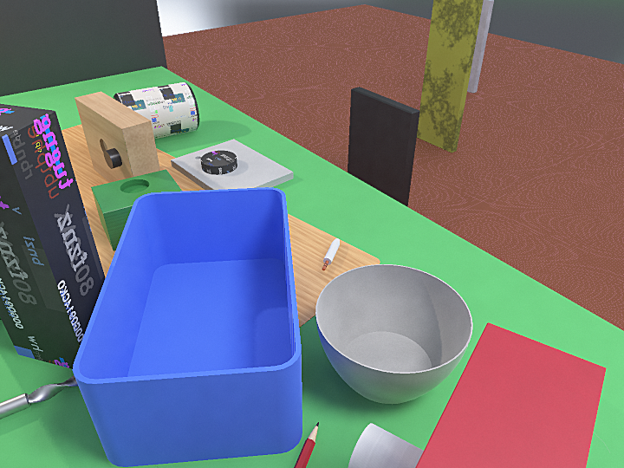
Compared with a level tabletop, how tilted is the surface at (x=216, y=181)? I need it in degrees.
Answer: 0
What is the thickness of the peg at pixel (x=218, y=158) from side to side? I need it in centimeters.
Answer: 4.7
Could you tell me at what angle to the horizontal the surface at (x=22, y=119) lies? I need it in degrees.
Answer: 0
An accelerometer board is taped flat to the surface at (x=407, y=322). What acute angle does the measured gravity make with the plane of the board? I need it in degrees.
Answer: 28
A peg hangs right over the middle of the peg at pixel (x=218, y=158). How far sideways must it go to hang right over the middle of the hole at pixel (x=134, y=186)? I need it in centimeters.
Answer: 14.0
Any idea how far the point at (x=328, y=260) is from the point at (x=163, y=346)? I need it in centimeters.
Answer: 18.1
